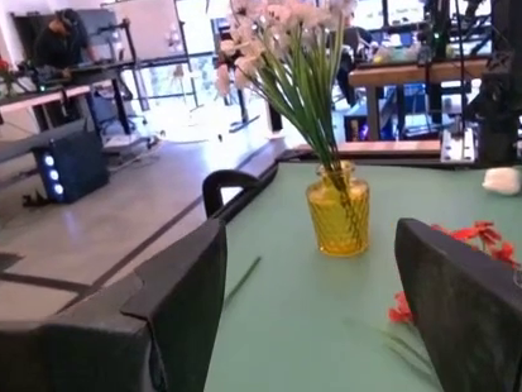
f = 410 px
I'm curious how wide the yellow vase is. In inches, please.
2.6
What size is the yellow vase along its longest edge, in inches?
3.9
Tell me the distance from the viewpoint to the yellow vase. In inches, please.
18.1
